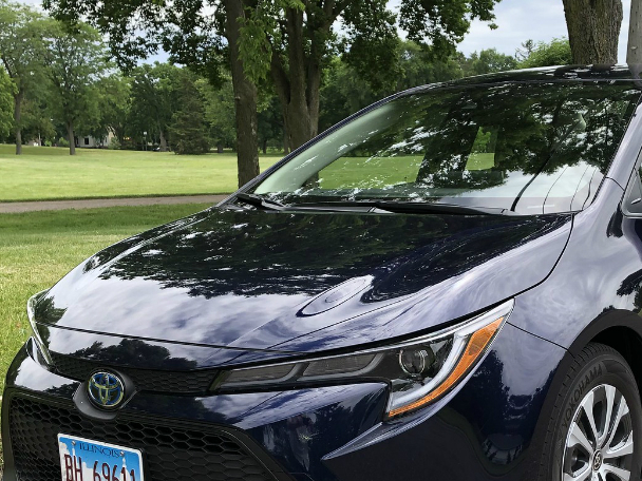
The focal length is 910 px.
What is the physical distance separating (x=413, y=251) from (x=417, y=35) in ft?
80.8

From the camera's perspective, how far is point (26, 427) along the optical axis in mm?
2797

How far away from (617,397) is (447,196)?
944mm

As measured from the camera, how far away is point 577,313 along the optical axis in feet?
8.36

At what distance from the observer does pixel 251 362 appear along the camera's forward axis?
2295mm

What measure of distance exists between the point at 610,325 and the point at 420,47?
83.6 feet

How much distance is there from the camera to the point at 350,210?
3.32 metres

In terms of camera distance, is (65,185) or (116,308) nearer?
(116,308)

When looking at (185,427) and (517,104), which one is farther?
(517,104)

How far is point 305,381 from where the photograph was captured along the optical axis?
2.25 meters

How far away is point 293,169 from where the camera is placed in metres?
4.06

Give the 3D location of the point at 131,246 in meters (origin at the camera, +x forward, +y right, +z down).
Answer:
(3.36, -0.67, 0.03)

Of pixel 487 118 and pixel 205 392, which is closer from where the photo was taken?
pixel 205 392

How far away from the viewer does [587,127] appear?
10.9 ft

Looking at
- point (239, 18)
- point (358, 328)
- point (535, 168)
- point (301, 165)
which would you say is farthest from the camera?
point (239, 18)

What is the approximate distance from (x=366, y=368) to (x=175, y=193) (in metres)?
32.2

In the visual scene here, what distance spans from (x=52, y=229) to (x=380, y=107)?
46.9 ft

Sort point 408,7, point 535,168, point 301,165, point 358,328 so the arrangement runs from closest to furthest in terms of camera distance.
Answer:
point 358,328 < point 535,168 < point 301,165 < point 408,7

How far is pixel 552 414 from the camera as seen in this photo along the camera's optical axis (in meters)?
2.43

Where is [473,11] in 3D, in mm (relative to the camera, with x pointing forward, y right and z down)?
(25743, 4323, -6461)

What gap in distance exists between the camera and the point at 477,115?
3698 millimetres

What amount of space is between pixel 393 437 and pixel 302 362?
0.30 metres

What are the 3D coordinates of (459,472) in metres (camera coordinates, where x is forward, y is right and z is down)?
(2.26, 0.35, 0.59)
